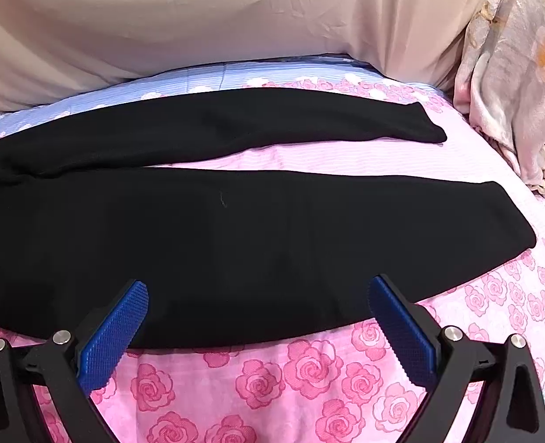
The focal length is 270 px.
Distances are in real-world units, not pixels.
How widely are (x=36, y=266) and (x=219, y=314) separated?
7.12 inches

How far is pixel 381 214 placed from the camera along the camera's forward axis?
0.791 feet

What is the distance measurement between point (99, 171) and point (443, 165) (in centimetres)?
41.5

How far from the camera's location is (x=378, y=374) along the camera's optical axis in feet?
0.55

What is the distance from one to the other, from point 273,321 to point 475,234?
23.5 cm

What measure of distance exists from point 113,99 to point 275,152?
1.106 ft

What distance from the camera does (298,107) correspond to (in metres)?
0.35

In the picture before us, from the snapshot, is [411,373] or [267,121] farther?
[267,121]

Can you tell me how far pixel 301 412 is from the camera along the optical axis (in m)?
0.15

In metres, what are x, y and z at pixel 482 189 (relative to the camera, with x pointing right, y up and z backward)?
(0.280, 0.035, -0.272)

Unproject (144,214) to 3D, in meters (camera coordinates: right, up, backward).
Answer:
(-0.111, 0.005, -0.215)

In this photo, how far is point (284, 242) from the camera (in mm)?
218

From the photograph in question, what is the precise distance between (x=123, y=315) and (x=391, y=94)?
0.50 m

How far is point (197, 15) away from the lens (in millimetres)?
312

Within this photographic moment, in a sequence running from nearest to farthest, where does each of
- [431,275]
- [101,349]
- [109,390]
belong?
[101,349], [109,390], [431,275]

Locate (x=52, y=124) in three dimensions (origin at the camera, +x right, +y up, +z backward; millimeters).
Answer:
(-374, 158, -319)

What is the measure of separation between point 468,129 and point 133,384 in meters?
0.61

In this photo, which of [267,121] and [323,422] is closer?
[323,422]

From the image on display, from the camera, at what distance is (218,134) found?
29.9cm

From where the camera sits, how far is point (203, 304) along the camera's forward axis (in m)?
0.18

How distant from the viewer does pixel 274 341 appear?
0.603ft

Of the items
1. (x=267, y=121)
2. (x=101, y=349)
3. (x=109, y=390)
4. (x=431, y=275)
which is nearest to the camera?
(x=101, y=349)

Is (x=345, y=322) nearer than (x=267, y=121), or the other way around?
(x=345, y=322)
